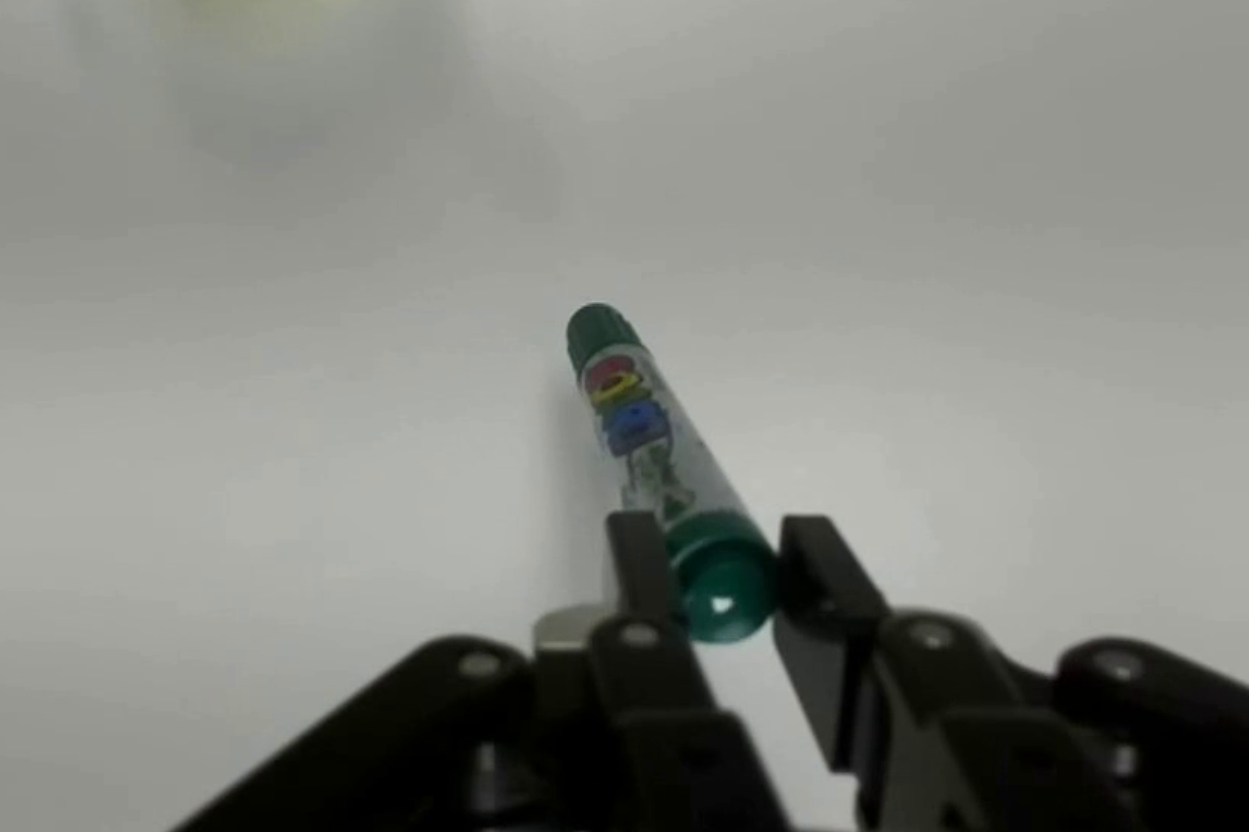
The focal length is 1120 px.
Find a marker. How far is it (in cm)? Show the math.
Position in the image: (671, 441)
Opposite edges: (622, 495), (709, 449)
Size in pixels = √((709 − 622)² + (495 − 449)²) = 98 px
Real size ≈ 1.6 cm
Depth = focal length × real size ÷ size in pixels = 1120 × 1.6 ÷ 98 = 18.3 cm
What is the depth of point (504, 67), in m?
0.333
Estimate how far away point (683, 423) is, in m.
0.199
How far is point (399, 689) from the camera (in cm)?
11.6
